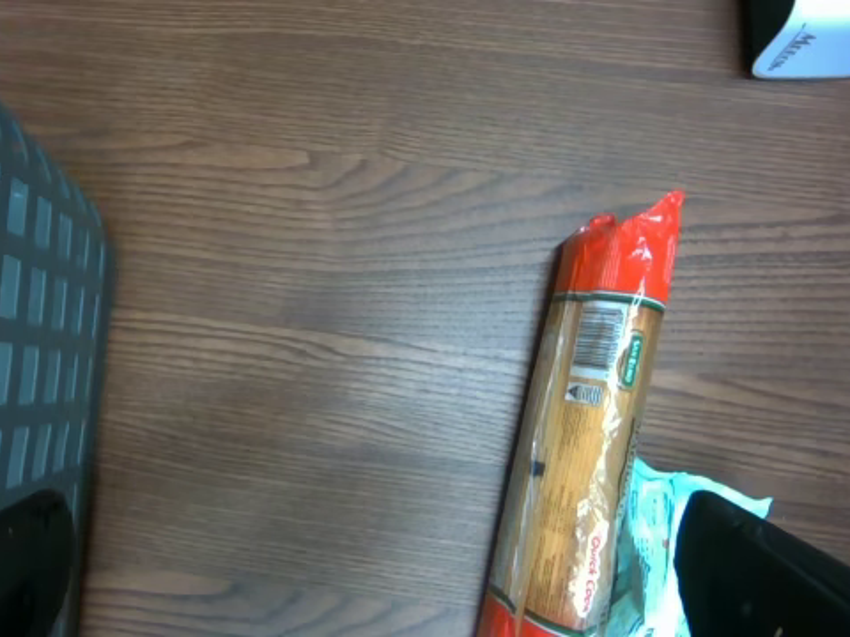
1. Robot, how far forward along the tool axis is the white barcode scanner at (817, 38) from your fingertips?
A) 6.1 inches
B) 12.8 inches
B
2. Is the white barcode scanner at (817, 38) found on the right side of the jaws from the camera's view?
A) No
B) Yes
B
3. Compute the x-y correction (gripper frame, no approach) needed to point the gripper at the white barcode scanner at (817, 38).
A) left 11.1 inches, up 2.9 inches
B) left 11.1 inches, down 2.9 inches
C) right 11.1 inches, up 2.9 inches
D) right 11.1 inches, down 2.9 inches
C
